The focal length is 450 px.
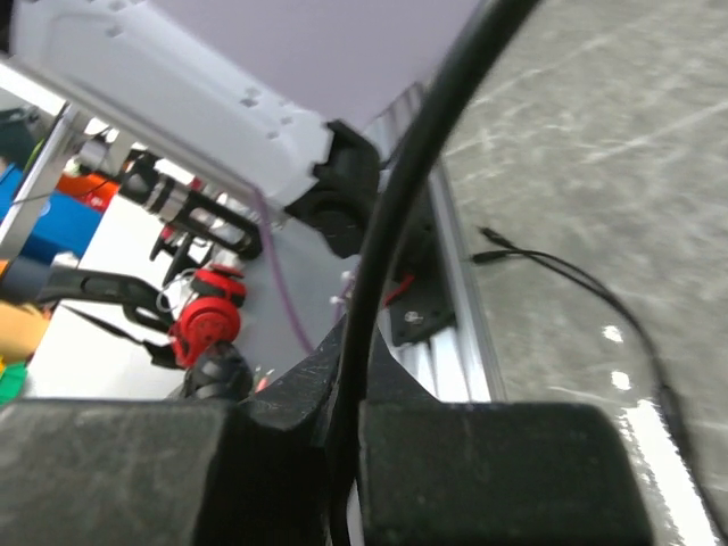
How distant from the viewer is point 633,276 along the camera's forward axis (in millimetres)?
280

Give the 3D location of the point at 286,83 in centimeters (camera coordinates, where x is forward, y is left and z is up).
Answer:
(61.8, 12.0, 25.9)

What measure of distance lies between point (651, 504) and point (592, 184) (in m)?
0.215

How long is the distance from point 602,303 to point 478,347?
9.6 cm

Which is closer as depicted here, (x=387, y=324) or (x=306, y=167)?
(x=306, y=167)

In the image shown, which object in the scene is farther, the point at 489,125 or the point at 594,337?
the point at 489,125

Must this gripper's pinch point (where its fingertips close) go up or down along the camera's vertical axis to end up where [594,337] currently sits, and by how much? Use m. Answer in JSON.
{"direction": "down", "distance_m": 0.024}

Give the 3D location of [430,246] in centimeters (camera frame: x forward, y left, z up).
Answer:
(42.6, -5.5, 2.3)

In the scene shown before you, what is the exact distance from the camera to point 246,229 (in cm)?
76.1

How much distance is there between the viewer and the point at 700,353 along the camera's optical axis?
235 millimetres

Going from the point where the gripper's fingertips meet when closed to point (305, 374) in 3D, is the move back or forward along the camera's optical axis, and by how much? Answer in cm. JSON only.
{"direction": "back", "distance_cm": 5.6}

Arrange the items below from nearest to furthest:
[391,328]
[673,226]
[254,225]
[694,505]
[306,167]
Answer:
[694,505]
[673,226]
[306,167]
[391,328]
[254,225]

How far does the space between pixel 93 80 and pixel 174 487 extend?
1.062 feet

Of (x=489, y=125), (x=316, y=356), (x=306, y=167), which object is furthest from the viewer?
(x=489, y=125)

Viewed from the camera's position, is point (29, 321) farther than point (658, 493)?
Yes

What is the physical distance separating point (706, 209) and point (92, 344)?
2428 mm

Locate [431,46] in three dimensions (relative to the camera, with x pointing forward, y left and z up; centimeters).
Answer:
(58.8, -7.8, 29.7)

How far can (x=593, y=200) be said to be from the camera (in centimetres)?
32.7

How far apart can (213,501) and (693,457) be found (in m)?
0.263

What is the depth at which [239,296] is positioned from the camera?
2.333ft

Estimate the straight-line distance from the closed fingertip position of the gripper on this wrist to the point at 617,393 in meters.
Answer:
0.190

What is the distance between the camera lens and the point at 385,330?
426 mm

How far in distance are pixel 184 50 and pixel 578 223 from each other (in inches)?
11.61

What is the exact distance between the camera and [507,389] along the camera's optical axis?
12.27 inches

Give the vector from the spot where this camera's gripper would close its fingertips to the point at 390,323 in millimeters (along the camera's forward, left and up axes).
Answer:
(271, -23, -31)

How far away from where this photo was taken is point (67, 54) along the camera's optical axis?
0.868 ft

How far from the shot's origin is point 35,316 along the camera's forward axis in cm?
210.8
